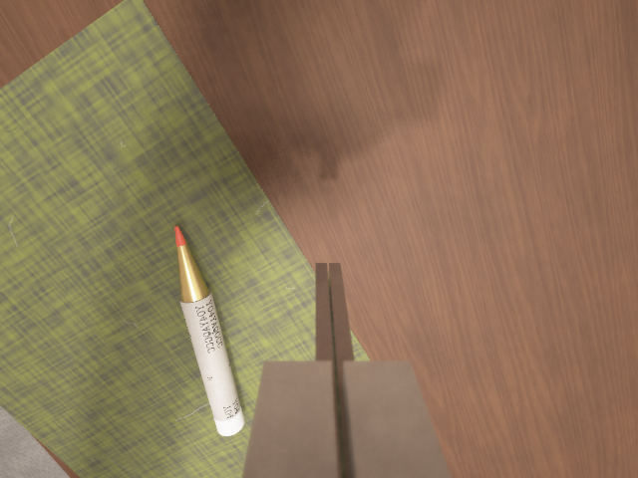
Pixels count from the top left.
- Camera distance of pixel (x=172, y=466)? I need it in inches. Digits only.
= 10.7
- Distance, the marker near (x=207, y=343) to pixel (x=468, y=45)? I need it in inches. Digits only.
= 8.4
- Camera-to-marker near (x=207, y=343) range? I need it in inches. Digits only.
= 8.5
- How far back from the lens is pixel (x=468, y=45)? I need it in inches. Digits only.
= 7.2
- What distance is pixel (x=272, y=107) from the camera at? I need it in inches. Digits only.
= 7.5
